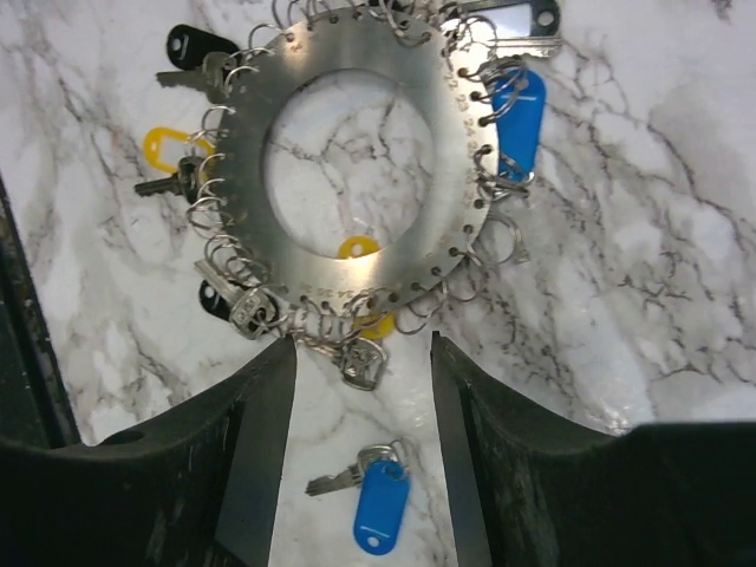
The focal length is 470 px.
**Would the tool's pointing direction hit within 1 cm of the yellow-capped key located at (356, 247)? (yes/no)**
no

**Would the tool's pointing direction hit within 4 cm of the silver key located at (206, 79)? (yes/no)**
no

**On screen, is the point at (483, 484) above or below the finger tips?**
The point at (483, 484) appears below the finger tips in the 2D image.

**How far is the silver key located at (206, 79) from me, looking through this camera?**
It's about 23.7 cm away.

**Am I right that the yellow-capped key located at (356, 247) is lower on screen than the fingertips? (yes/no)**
No.

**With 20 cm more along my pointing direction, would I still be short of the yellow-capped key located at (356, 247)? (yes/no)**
no

